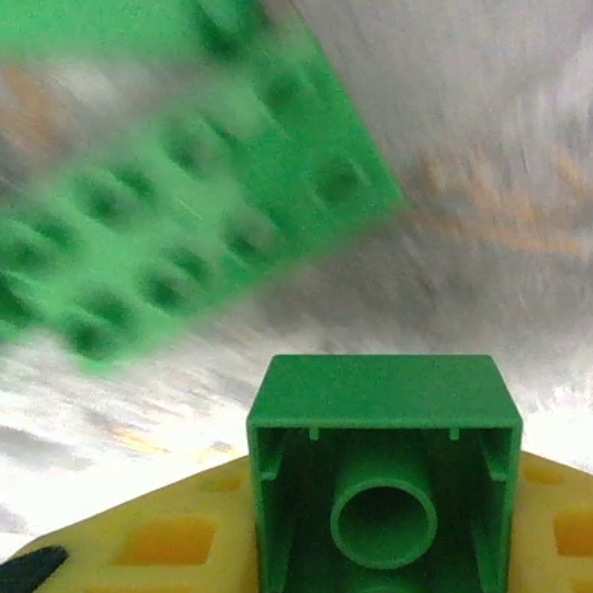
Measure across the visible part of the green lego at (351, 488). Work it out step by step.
True size ≈ 3.0 cm
Opposite edges: (254, 488), (513, 488)
Size in pixels = 513 - 254 = 259 px
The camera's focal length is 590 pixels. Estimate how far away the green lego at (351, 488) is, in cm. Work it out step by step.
Depth = focal length * true size / size in pixels = 590 * 3.0 / 259 = 6.8 cm
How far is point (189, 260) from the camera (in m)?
0.10
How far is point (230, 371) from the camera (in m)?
0.12
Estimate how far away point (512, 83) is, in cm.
10.9
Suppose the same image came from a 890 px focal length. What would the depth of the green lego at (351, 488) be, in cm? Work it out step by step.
Depth = focal length * true size / size in pixels = 890 * 3.0 / 259 = 10.3 cm
